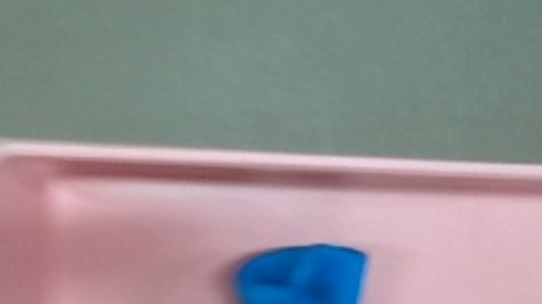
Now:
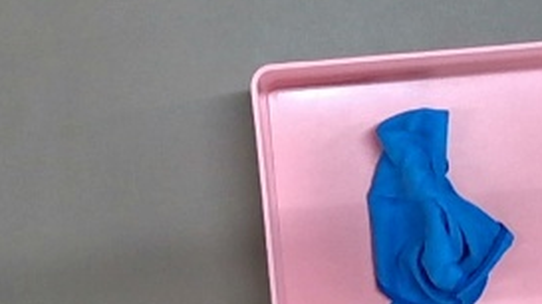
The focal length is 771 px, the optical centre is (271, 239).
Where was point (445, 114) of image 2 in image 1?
[361, 257]
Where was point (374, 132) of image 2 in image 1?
[234, 274]
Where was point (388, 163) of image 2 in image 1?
out of view
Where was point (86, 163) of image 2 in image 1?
out of view
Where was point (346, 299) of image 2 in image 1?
out of view
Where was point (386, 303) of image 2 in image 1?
out of view
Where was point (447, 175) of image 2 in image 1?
out of view
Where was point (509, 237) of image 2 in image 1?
out of view
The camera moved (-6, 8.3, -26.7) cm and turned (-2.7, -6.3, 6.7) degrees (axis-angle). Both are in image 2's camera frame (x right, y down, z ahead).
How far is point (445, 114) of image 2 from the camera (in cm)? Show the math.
Same point in image 1: (361, 257)
Lens distortion: small
With the camera's turn undone = (361, 257) rotated by (2.7, 6.3, -6.7) degrees = (448, 205)
Disparity in y = 205 - 114 = 91 px
Pixels from centre = 205 - 239 = -34 px
Depth = (focal length * move down - pixels from centre * move ahead) / disparity = (771 * 8.3 - (-34) * (-26.7)) / 91 = (6399.3 - 907.8) / 91 = 5491.5 / 91 = 60.3 cm
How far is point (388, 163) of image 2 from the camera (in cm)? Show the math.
Same point in image 1: out of view, so can't triangulate
Depth by eye ~ 60.5 cm
